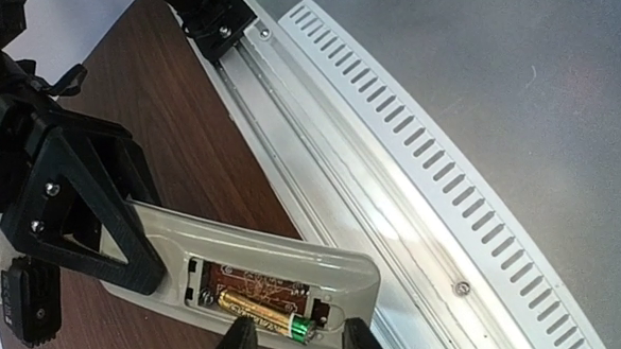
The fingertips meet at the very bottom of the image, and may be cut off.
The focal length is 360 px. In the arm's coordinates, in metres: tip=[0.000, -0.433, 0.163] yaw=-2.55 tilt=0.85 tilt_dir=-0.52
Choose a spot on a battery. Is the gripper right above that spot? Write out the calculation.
Battery: pixel (292, 326)
Spot straight below the gripper: (401, 289)
Gap right in the image ≈ -0.019 m
Gap up in the image ≈ -0.004 m
Image right, in the arm's axes = (cos(yaw), sin(yaw)) = (cos(-2.55), sin(-2.55)) = (-0.830, -0.558)
Image up, in the arm's axes = (-sin(yaw), cos(yaw)) = (0.558, -0.830)
Move = gap right · image right + gap up · image up = -0.019 · (-0.830, -0.558) + (-0.004) · (0.558, -0.830) = (0.014, 0.014) m
Target = tip + move = (0.000, -0.433) + (0.014, 0.014) = (0.014, -0.419) m
Distance to move = √(0.014² + 0.014²) = 0.01980 m
Lined up (within 0.02 m)? 0.01980 < 0.02, so yes
